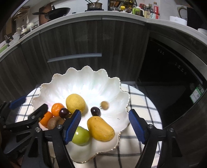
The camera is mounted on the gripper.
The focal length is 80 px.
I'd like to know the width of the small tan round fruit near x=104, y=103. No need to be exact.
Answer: 1 inch
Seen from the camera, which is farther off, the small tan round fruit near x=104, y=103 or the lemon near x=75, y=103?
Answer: the small tan round fruit
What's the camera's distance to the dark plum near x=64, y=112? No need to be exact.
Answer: 7 inches
